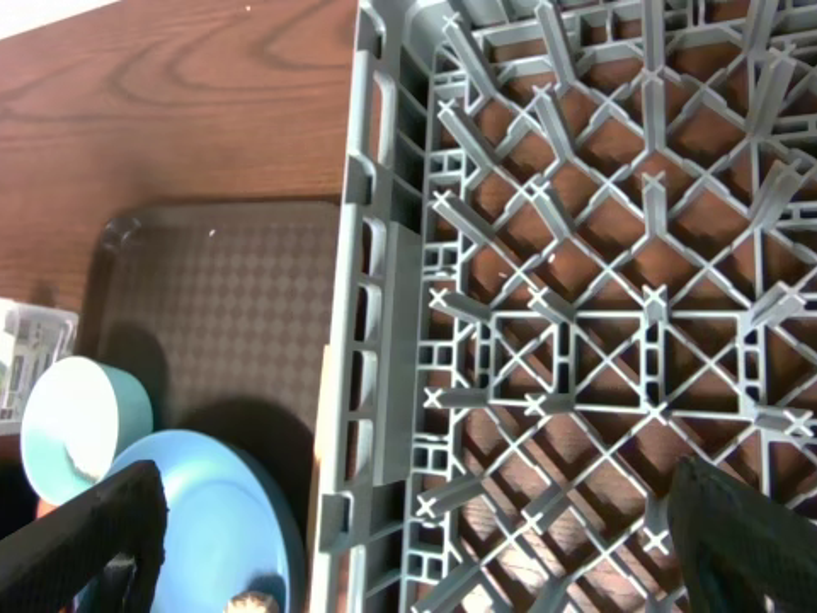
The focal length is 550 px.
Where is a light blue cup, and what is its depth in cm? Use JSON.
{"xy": [89, 402], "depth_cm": 48.6}
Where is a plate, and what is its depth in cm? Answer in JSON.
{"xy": [232, 544], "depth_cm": 41.9}
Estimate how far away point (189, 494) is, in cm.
43.8
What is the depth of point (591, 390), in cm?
32.9
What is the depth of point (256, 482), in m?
0.379
